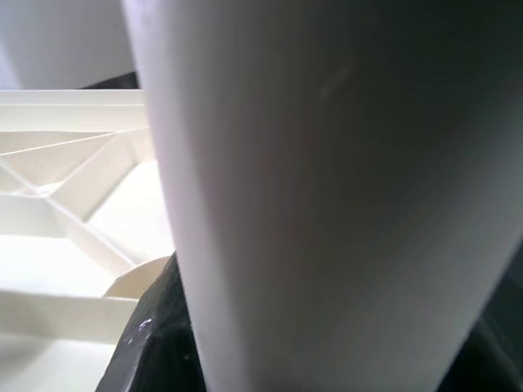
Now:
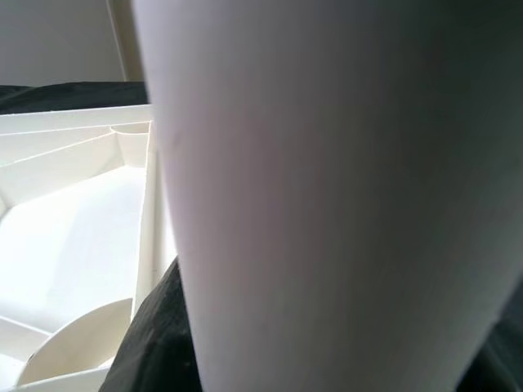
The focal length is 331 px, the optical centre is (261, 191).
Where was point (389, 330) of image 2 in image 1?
out of view
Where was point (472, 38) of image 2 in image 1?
out of view
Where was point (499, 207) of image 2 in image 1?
out of view
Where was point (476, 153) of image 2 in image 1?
out of view
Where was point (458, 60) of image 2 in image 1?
out of view
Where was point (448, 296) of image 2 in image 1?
out of view
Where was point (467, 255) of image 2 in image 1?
out of view
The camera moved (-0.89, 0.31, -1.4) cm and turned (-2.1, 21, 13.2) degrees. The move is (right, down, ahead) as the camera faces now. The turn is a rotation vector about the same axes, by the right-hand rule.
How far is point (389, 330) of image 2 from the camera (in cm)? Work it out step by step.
Match in image 1: out of view, so can't triangulate
Estimated depth ≈ 5.8 cm
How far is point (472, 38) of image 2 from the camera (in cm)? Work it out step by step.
Match in image 1: out of view, so can't triangulate
Estimated depth ≈ 4.0 cm
